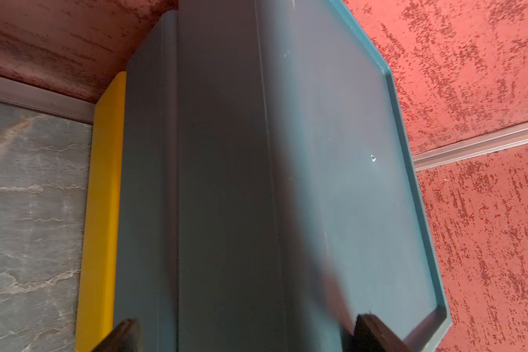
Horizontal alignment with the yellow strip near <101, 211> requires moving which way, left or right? Left
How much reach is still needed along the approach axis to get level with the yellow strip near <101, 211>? About 10.9cm
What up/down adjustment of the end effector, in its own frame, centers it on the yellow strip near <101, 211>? Down by 2.4cm
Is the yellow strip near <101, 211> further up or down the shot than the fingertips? Up
